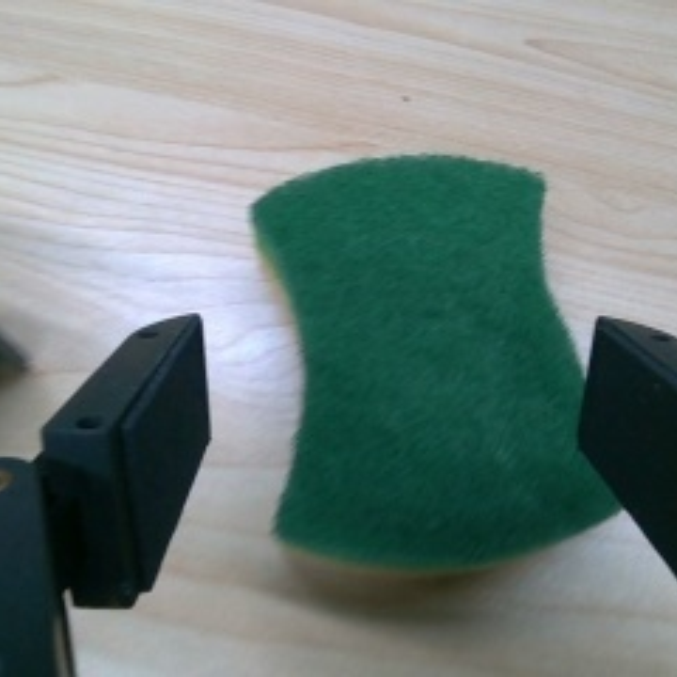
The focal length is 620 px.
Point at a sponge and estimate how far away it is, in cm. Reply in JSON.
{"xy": [444, 480], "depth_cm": 12.3}
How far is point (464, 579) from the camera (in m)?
0.14
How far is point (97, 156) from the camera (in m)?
0.20
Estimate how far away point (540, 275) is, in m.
0.14
